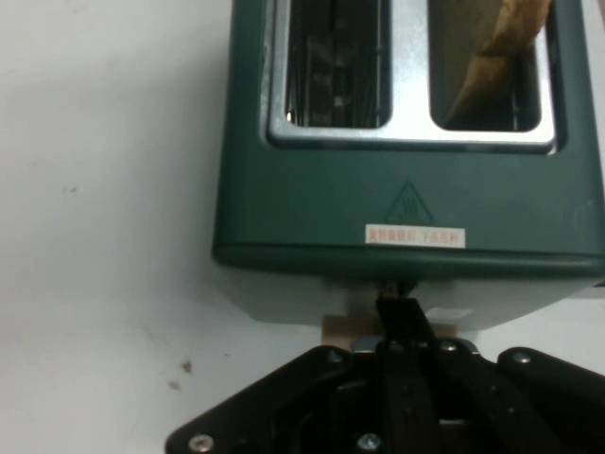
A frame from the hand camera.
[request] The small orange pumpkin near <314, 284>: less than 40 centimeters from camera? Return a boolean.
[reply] can't see any small orange pumpkin
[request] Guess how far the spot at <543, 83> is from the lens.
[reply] 18.9 centimeters
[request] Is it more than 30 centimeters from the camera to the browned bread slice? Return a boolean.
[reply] false
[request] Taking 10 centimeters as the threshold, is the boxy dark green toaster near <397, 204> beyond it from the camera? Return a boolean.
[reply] true
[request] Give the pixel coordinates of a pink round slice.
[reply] no pink round slice visible
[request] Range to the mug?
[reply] not in the image
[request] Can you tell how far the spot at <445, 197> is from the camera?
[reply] 18.0 centimeters
